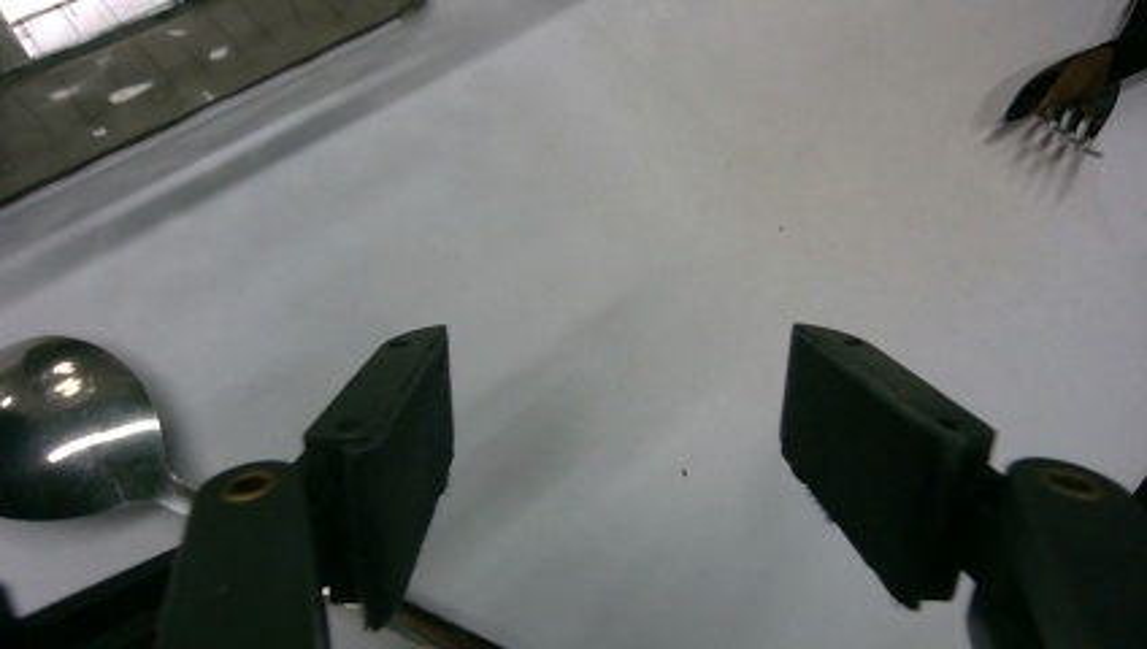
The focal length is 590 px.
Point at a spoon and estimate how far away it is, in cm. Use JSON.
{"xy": [74, 423], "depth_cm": 12.6}
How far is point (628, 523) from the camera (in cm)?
13.8
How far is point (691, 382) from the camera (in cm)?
15.3
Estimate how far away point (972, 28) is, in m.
0.219
